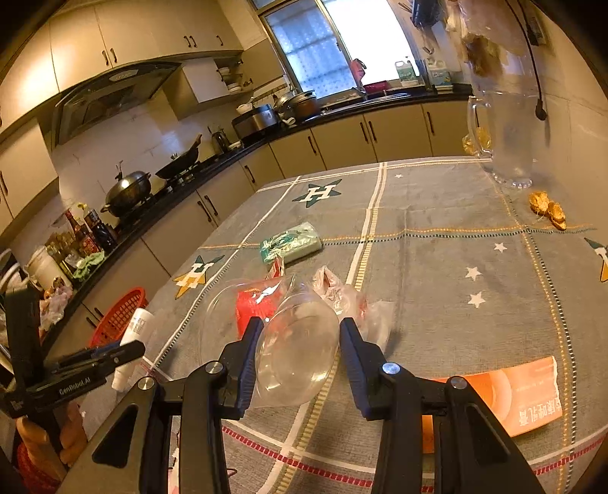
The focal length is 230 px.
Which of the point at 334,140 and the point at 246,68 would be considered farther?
the point at 246,68

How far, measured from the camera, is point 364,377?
0.074 m

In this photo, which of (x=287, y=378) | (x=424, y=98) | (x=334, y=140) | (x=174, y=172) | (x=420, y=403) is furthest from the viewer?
(x=334, y=140)

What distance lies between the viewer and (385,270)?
224 millimetres

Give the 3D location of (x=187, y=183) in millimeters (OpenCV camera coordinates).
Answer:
(-584, -410, 1066)

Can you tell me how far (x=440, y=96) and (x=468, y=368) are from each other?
1416 millimetres

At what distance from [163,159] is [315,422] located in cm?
180.8

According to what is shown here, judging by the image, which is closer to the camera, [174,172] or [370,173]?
[370,173]

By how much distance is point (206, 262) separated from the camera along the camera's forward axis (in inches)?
15.36

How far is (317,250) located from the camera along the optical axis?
29.4 cm

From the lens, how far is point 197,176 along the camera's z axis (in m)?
1.124

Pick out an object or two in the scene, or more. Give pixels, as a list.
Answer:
- glass pitcher [505,141]
- orange paper sleeve [505,395]
- clear plastic cup [293,350]

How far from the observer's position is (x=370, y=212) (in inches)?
12.49

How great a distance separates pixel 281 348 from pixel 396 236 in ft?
0.650

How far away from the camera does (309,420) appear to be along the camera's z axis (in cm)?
13.9

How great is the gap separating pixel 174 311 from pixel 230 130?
6.829 feet

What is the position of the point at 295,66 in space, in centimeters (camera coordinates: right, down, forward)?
(-3.7, -179.2, 157.3)

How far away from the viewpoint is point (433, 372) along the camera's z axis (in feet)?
0.427
